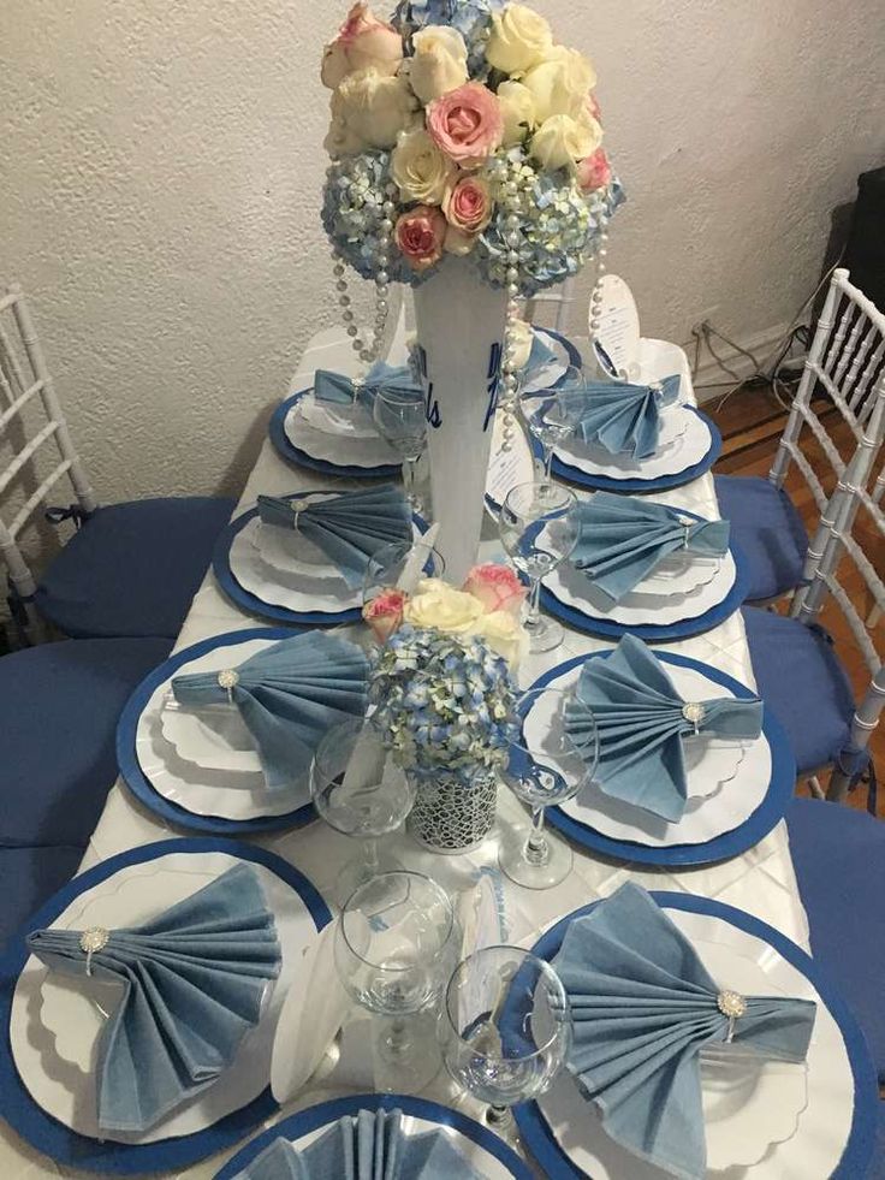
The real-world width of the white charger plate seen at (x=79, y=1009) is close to 0.3 meters.
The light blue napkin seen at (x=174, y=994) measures 0.2 meters across.
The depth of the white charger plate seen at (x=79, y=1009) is 1.3 meters.
